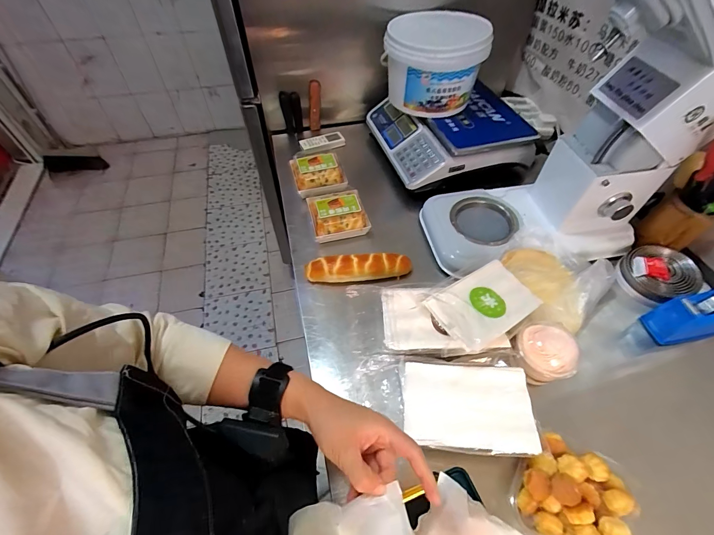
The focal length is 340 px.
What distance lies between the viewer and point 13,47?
1497 millimetres

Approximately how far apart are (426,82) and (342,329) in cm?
56.0

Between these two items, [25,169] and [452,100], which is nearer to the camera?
[452,100]

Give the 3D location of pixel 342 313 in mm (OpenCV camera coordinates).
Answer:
(-26, 86, 633)

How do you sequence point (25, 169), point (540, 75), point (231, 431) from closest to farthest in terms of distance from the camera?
point (231, 431) → point (540, 75) → point (25, 169)

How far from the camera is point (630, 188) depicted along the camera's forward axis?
0.609 m

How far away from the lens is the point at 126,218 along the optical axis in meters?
1.769

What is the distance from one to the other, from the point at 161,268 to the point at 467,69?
144.5 cm

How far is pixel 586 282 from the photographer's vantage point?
62.0 cm

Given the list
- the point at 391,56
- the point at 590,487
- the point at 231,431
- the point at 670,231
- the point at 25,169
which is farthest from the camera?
the point at 25,169

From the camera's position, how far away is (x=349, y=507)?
12.13 inches

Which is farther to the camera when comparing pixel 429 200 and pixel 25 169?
pixel 25 169

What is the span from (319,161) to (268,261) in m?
0.932

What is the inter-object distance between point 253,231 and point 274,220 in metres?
0.515

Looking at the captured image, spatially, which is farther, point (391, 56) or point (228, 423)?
point (391, 56)

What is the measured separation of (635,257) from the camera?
2.122ft

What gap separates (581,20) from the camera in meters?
0.794

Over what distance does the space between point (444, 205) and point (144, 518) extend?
69.2 centimetres

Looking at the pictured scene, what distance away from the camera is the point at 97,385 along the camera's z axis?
216mm

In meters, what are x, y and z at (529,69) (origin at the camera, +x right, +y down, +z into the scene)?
(0.506, -0.581, 0.995)

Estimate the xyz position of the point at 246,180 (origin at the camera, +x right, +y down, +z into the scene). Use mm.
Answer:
(-631, -496, 1936)

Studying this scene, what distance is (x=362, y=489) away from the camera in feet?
1.003

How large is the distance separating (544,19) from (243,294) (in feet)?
4.630
